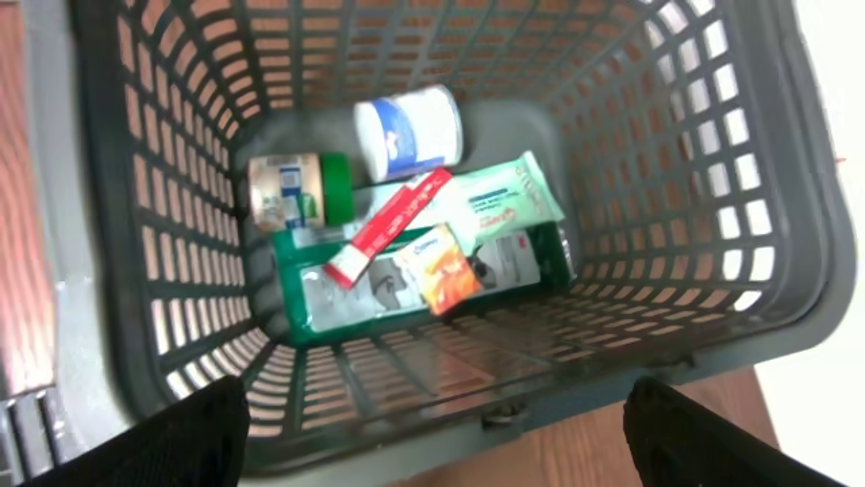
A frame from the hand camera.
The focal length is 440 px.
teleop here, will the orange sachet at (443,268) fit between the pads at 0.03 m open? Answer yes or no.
No

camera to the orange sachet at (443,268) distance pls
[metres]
It's about 0.418 m away.

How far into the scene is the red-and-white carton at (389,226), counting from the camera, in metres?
The camera is 0.429 m from the red-and-white carton at (389,226).

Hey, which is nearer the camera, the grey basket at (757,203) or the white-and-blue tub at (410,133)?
The grey basket is closest.

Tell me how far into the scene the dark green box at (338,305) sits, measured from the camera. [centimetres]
Its depth is about 41.4 cm.

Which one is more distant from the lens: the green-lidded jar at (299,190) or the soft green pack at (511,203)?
The soft green pack, by depth.

